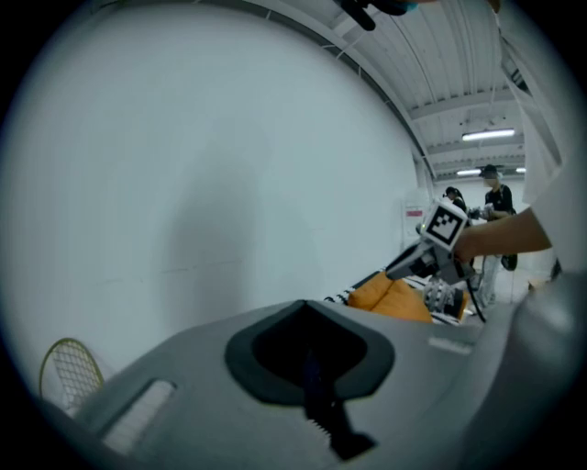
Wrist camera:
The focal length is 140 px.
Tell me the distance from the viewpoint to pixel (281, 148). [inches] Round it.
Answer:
Maybe 23 inches.
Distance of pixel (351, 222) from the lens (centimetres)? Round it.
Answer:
The camera is 88 centimetres from pixel (351, 222).
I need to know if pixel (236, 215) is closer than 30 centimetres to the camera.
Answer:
nope
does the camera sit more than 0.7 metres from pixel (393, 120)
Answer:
yep
